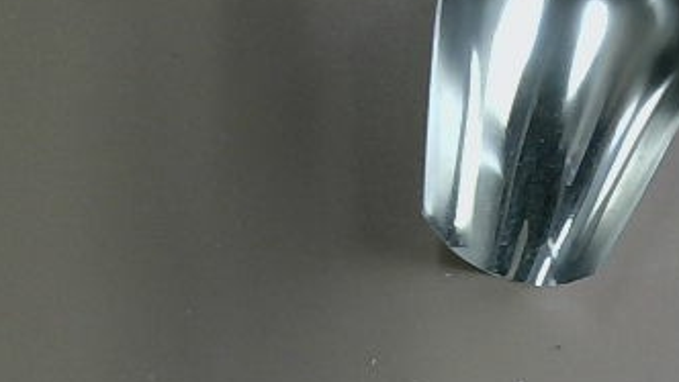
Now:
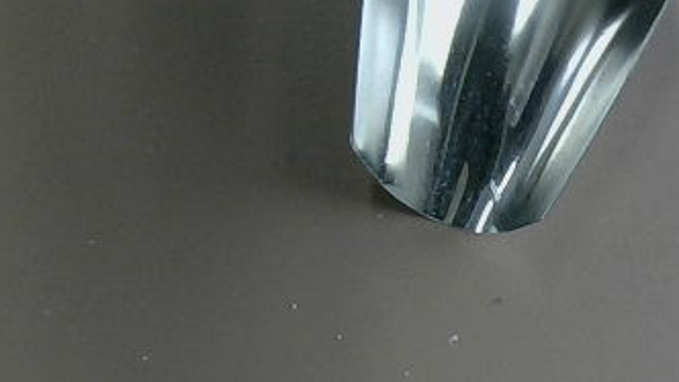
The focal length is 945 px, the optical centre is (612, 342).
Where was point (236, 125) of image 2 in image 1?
[314, 197]
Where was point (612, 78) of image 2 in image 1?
[658, 139]
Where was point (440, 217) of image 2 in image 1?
[502, 273]
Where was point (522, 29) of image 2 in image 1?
[573, 98]
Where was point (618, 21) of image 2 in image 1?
[662, 87]
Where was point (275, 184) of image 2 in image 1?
[351, 250]
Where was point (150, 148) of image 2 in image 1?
[237, 222]
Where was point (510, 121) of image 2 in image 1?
[565, 181]
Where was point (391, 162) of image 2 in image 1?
[458, 224]
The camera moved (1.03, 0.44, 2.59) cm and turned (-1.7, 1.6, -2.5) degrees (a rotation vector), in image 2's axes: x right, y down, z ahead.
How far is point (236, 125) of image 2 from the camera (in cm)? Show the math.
In image 1: (314, 197)
Lens distortion: small
Corrected for the turn = (314, 197) rotated by (1.7, -1.6, 2.5) degrees = (290, 153)
Parallax in x = 290 - 236 = 54 px
Pixels from centre = 290 - 612 = -322 px
Depth = (focal length * move right - pixels from centre * move ahead) / parallax = (945 * 1.03 - (-322) * 2.59) / 54 = (973.35 - (-833.98)) / 54 = 1807.33 / 54 = 33.5 cm
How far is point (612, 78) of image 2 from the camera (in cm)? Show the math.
In image 1: (658, 139)
Lens distortion: small
Corrected for the turn = (658, 139) rotated by (1.7, -1.6, 2.5) degrees = (641, 111)
Parallax in y = 111 - 78 = 33 px
Pixels from centre = 111 - 342 = -231 px
Depth = (focal length * move down - pixels from centre * move ahead) / parallax = (945 * 0.44 - (-231) * 2.59) / 33 = (415.8 - (-598.29)) / 33 = 1014.09 / 33 = 30.7 cm
